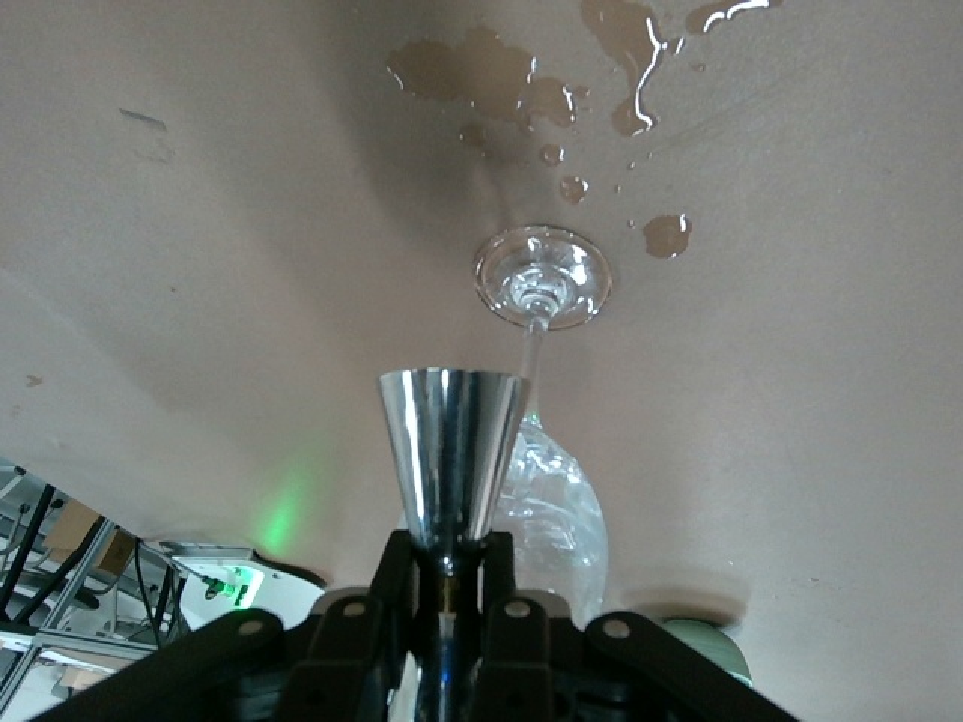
- What depth would a depth sensor at the camera report for the small silver cone-shaped metal cup?
A. 13.7 cm
B. 7.1 cm
- A
- What depth would a depth sensor at the camera report for the spill at (667,232)?
A. 4.2 cm
B. 25.9 cm
C. 7.7 cm
D. 14.1 cm
- B
- How much jaw opening does the spill at (667,232) require?
- 1.8 cm.
